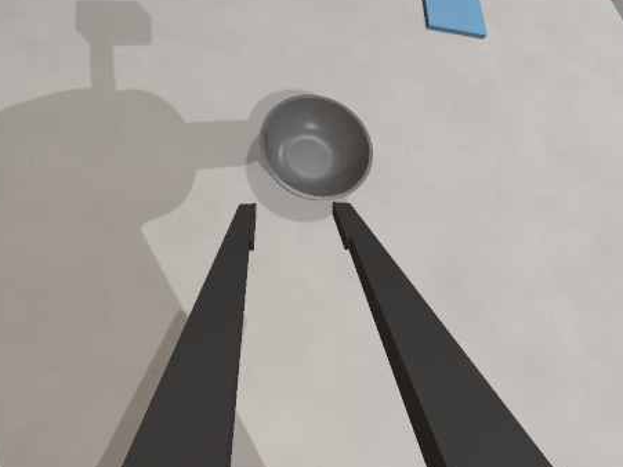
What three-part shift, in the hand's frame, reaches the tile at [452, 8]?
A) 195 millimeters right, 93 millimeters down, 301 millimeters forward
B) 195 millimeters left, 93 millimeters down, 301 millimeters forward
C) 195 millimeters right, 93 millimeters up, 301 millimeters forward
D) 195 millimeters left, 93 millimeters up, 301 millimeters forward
C

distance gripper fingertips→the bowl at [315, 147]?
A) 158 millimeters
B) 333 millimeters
A

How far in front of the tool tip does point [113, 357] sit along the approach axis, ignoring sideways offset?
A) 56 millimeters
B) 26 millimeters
B

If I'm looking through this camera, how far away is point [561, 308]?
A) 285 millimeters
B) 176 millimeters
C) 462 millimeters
A

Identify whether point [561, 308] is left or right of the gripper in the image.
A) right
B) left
A

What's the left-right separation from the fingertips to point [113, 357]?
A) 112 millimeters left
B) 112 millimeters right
A

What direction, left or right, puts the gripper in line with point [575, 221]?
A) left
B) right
B

